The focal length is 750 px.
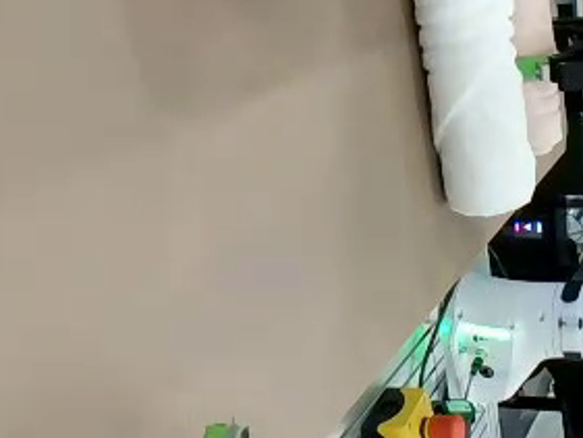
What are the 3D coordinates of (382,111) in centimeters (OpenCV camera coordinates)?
(6.6, -8.0, 55.0)

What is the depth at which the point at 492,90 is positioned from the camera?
58.2 cm

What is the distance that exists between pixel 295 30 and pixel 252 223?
0.125m

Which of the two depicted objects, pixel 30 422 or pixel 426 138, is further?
pixel 426 138

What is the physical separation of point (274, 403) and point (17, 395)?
182mm

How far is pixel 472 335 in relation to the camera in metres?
1.021

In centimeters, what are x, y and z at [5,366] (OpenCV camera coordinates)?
(-11.2, 5.5, 27.3)

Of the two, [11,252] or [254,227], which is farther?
[254,227]

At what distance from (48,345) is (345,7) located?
1.039ft

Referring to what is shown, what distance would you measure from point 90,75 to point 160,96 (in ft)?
0.149

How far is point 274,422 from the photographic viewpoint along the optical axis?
1.395ft

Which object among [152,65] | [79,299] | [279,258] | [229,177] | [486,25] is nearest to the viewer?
[79,299]

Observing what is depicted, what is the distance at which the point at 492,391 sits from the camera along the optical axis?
3.452ft

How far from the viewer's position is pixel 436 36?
581 millimetres

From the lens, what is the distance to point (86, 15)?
0.310m

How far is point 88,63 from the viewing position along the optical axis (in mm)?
312

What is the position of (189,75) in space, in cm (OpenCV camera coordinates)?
(-5.2, -7.0, 36.8)

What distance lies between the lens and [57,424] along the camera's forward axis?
0.293 m

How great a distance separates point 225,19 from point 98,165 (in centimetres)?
12.0

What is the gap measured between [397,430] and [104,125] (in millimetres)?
584

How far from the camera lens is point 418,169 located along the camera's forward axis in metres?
0.608

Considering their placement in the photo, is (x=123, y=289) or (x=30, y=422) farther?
(x=123, y=289)

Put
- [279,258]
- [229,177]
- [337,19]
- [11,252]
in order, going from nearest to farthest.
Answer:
[11,252] < [229,177] < [279,258] < [337,19]
